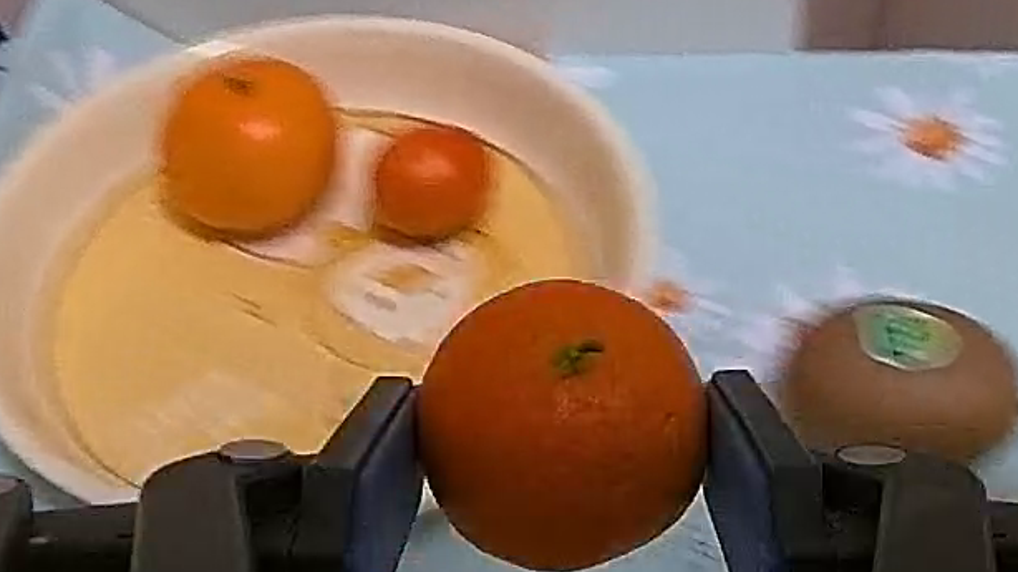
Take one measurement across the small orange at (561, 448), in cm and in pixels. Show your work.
True size ~ 3.4 cm
Edge pixels: (561, 281), (561, 569)
Size in pixels = 569 - 281 = 288 px
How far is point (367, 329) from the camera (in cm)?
34.6
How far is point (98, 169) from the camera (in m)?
0.381
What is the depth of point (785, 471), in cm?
11.0
